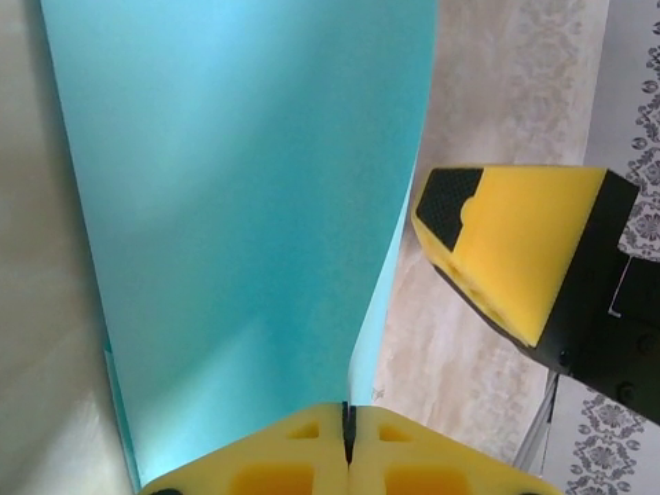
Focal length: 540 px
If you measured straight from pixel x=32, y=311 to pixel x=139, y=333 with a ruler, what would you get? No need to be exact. 20 millimetres
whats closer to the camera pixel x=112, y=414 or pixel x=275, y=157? pixel x=112, y=414
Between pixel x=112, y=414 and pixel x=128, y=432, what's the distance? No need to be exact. 6 millimetres
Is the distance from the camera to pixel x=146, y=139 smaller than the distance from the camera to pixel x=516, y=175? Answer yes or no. yes
